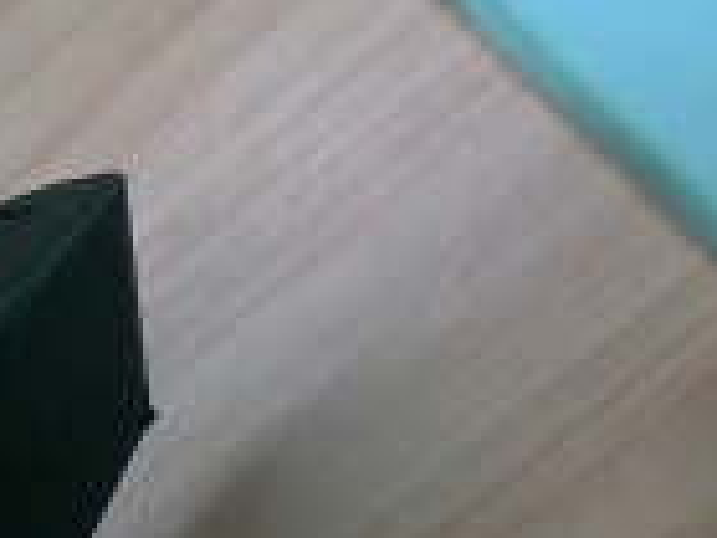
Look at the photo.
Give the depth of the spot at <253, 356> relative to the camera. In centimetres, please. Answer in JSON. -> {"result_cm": 12.1}
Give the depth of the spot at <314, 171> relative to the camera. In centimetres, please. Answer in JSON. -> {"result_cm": 13.0}
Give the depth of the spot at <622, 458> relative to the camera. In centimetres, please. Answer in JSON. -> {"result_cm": 11.2}
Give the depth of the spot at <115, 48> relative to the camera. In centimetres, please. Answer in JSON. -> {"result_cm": 14.0}
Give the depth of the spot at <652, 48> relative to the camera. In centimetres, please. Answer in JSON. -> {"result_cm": 13.3}
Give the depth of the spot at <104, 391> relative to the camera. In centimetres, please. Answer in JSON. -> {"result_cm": 9.4}
